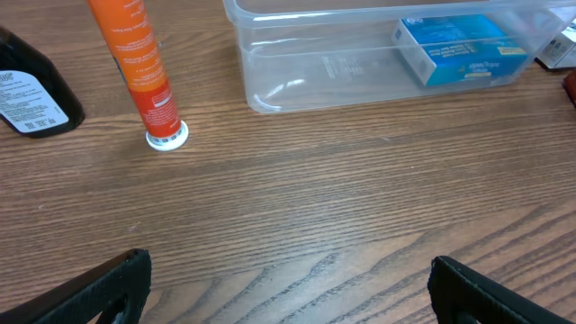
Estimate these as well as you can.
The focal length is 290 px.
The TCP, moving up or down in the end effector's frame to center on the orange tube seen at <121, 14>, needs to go 8 cm up.
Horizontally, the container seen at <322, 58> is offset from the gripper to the right.
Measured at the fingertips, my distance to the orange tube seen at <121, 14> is 16 cm.
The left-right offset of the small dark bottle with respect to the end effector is 19 cm left.
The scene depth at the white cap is 24 cm.
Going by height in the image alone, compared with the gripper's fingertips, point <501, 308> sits lower.
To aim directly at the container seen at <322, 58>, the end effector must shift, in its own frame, up.
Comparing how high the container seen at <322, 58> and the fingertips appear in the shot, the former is higher.
